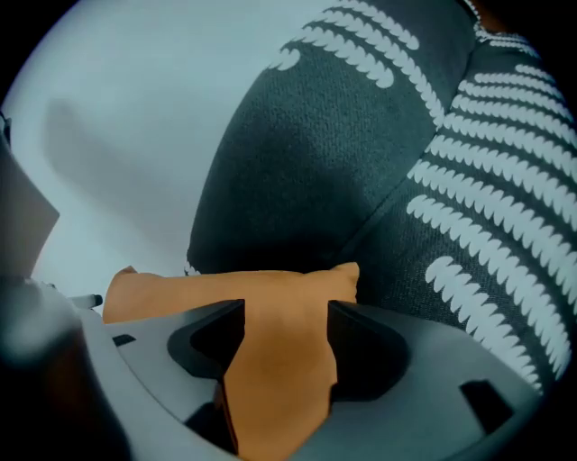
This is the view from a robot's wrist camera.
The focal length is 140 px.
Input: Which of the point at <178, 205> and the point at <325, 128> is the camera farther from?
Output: the point at <178, 205>
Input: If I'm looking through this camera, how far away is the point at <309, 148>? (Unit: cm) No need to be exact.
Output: 15 cm
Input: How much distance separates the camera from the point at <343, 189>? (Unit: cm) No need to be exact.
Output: 17 cm
